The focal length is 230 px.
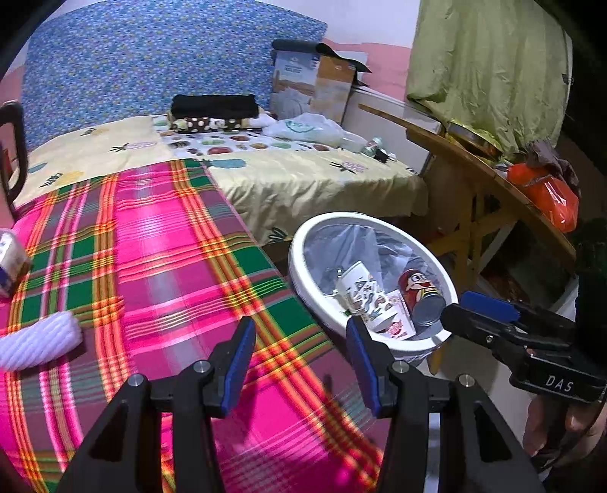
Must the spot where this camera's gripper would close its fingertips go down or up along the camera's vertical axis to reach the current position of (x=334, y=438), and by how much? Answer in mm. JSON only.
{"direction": "down", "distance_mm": 92}

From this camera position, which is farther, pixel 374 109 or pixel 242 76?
pixel 242 76

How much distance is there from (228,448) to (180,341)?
3.55 inches

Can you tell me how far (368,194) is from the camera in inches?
31.65

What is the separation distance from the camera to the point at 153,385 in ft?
0.214

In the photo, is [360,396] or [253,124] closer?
[360,396]

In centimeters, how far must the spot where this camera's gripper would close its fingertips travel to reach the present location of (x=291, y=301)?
8.8

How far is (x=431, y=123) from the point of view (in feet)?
2.827

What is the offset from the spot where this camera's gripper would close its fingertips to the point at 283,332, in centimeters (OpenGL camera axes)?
(-1.4, -2.5, -6.1)

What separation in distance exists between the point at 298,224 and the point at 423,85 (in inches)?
36.54

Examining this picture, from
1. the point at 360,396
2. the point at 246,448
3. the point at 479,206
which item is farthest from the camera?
the point at 479,206

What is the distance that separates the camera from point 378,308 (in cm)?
25.8

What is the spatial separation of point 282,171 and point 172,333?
1.912 feet

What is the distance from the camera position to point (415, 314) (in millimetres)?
272

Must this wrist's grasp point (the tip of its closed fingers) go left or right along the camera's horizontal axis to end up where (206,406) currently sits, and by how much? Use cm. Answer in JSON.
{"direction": "left", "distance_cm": 3.0}

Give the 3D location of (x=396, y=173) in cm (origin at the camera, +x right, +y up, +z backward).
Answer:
(43.0, 39.3, -93.2)

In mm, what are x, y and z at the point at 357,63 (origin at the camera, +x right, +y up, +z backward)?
(320, 1108, -931)

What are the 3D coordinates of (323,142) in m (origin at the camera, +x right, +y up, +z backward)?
(0.109, 0.568, -1.006)

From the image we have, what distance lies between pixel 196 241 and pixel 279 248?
0.489 metres

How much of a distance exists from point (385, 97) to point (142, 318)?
56.63 inches

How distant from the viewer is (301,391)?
6.11 inches

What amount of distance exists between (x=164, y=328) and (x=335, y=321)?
0.489ft

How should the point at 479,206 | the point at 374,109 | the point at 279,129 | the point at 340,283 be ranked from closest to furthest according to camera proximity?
the point at 340,283 < the point at 374,109 < the point at 479,206 < the point at 279,129

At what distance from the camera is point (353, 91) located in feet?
3.748

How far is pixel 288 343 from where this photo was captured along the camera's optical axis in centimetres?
18.4

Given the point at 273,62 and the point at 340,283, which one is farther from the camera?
the point at 273,62

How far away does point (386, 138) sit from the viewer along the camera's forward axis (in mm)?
1127
